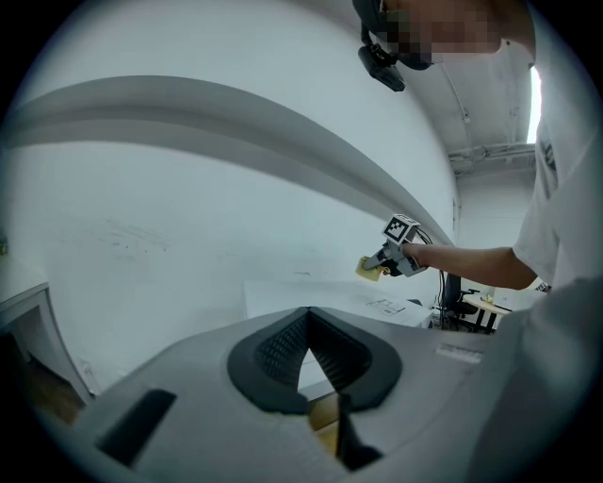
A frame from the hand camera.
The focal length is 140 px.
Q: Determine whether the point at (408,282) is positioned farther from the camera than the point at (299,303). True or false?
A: True
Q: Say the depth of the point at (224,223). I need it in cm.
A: It's roughly 42.4cm from the lens.
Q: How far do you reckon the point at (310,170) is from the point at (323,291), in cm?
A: Just about 47.4cm.
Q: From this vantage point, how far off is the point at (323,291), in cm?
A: Maybe 35.7cm.
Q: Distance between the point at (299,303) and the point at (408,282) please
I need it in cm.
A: ~127.2cm
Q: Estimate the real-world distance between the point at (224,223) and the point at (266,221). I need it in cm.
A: About 14.0cm apart.
